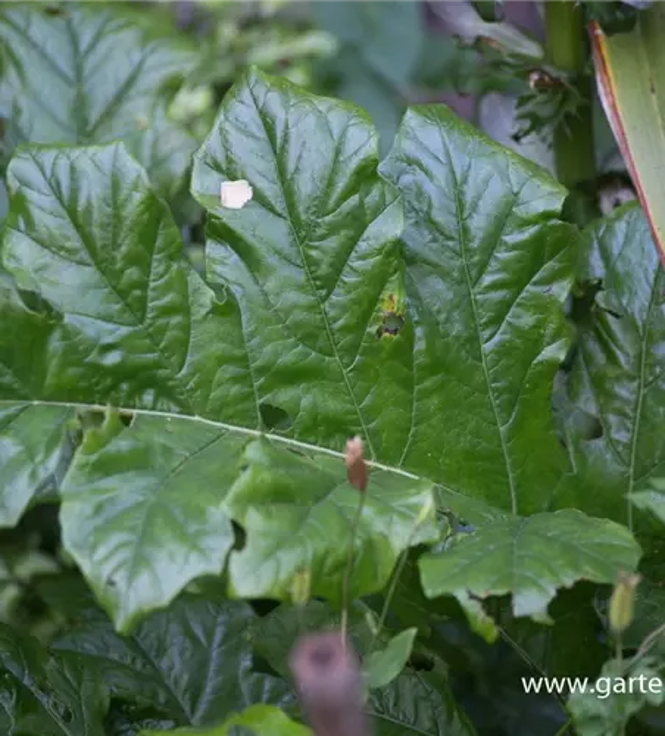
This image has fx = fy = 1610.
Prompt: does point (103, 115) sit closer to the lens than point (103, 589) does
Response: No

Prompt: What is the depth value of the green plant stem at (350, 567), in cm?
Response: 58.4

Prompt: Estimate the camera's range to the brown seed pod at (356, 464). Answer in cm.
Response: 55.3

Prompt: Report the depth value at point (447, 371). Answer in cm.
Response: 67.8

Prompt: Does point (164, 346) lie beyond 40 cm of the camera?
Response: Yes

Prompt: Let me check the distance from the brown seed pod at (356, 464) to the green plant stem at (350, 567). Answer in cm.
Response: 5.0

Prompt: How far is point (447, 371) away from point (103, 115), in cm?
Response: 26.4

